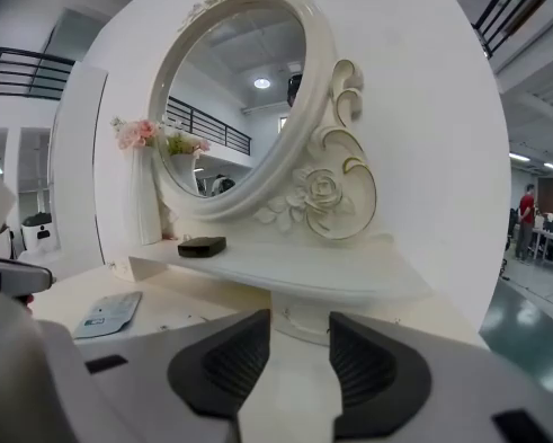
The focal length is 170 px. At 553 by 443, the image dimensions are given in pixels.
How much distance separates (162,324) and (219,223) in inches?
8.37

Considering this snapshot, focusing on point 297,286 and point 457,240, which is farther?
point 457,240

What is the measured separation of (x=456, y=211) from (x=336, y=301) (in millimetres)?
268

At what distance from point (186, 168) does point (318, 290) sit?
0.50m

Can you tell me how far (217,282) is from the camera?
36.1cm

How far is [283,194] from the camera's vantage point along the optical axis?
295 millimetres

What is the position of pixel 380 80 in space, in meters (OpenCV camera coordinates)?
(0.163, -0.242, 0.209)

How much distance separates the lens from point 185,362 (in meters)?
0.04

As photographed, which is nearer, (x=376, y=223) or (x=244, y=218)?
(x=376, y=223)

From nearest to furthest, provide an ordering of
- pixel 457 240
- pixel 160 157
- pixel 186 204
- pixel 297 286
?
1. pixel 297 286
2. pixel 457 240
3. pixel 186 204
4. pixel 160 157

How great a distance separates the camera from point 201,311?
25.8 centimetres

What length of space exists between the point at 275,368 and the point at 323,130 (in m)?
0.33

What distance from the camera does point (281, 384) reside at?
129mm

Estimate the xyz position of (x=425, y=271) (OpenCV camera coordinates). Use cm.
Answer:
(25.4, 8.4, 21.9)

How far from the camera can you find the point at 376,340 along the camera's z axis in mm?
53

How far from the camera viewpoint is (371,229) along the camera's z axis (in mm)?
240

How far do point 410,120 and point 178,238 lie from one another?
0.55 metres

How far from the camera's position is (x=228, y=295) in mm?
308

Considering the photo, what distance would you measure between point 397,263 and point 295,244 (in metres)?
0.17

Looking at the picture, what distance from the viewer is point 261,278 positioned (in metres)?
0.18

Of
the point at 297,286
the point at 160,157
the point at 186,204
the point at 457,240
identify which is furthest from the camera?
the point at 160,157

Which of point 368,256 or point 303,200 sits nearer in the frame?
point 368,256

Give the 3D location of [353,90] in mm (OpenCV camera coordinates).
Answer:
(113, -210, 217)
